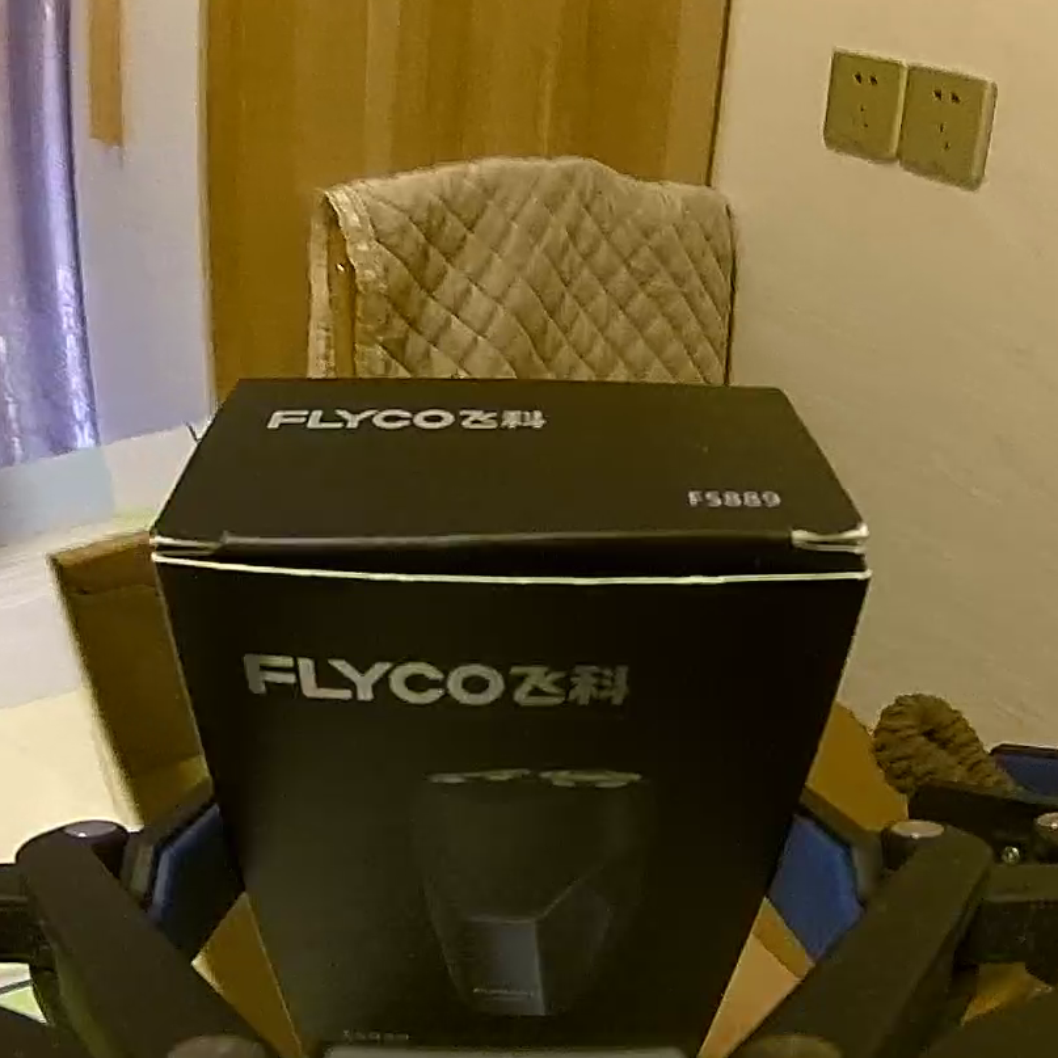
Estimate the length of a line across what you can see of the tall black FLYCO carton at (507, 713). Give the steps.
True span ≈ 6.8 cm
Edges: (195, 711), (824, 717)
Apparent span = √((824 − 195)² + (717 − 711)²) = 629 px
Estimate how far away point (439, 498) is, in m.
0.096
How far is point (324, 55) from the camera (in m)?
0.675
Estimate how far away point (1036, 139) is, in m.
0.620
